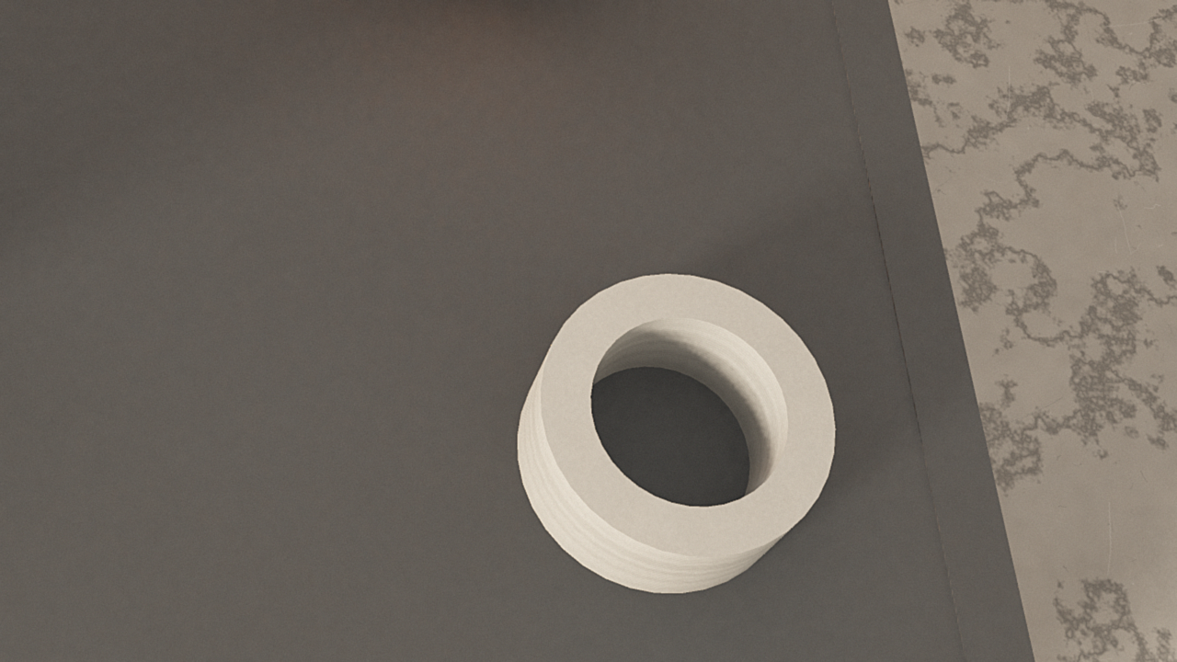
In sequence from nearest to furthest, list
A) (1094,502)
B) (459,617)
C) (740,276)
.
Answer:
(459,617) → (740,276) → (1094,502)

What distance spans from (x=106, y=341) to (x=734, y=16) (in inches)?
5.34

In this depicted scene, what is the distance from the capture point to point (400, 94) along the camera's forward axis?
10.82 inches

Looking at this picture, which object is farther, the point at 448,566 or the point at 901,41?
the point at 901,41

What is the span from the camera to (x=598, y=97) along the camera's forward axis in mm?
284

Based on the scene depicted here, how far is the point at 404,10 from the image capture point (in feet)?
0.929

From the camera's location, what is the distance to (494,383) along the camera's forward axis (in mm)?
254

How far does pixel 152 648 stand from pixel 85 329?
0.173ft

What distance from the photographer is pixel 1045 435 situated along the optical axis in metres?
0.767

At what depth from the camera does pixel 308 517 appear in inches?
9.33

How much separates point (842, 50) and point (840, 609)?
11.4 cm

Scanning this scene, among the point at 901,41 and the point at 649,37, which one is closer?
the point at 649,37

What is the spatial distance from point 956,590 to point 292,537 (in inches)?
4.31

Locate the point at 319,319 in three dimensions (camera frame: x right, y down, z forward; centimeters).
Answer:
(-4.4, -0.2, 25.2)

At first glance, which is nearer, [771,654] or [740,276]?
[771,654]

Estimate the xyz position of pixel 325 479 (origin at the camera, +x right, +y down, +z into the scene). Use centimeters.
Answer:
(-4.1, 2.3, 24.0)

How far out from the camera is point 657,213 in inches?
10.87

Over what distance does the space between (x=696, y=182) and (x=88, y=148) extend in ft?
0.349

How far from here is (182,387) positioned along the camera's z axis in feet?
0.792

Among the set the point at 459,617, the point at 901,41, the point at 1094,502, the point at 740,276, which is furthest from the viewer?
the point at 901,41

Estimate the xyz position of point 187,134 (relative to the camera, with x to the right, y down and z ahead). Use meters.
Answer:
(-0.068, -0.033, 0.261)

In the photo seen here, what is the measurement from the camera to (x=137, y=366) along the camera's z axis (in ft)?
0.792

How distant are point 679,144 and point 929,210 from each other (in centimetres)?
4.9
